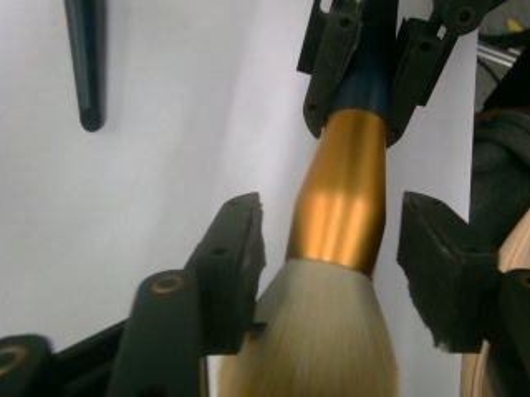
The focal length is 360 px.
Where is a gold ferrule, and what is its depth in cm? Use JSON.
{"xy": [338, 207], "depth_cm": 8.7}
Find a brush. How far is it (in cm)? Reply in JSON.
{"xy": [318, 354], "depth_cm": 6.2}
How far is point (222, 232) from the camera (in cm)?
8.0
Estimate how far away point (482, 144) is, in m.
0.269
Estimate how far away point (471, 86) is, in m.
0.240
